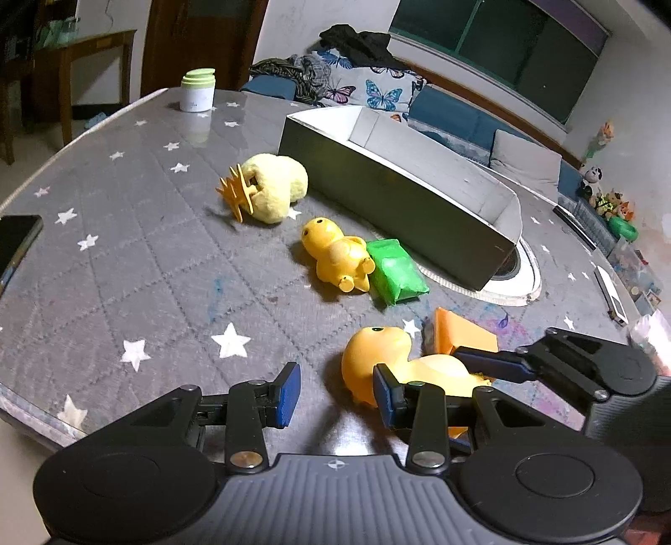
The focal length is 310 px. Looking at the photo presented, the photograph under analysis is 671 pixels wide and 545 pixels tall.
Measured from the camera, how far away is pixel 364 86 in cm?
138.9

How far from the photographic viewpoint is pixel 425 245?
30.9 centimetres

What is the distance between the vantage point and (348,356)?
187 mm

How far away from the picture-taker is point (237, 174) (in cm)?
23.8

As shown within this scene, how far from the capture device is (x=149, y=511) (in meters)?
0.038

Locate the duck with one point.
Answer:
(377, 356)

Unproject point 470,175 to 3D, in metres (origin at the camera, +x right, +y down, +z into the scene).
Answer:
(0.191, -0.173, 0.398)

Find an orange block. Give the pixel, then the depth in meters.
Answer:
[459, 335], 0.226 meters

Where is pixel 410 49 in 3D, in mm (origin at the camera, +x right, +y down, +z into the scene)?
(559, -1888, 1797)

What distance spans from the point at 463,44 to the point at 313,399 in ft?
9.809

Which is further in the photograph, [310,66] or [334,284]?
[310,66]

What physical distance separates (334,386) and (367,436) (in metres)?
0.039

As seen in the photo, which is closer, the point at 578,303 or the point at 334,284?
the point at 334,284

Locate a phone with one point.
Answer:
(16,247)

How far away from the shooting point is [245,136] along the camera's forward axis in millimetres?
404

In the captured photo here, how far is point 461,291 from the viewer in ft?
0.983

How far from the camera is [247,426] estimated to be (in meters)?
0.074

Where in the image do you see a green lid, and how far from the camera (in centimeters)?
(200, 78), 39.5 centimeters

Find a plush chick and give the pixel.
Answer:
[274, 190]

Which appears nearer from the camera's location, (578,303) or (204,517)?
(204,517)

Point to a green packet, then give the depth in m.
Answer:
(396,274), 0.247 m

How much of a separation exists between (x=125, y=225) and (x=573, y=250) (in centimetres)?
77.0

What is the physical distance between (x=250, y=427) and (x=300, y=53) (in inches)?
85.44
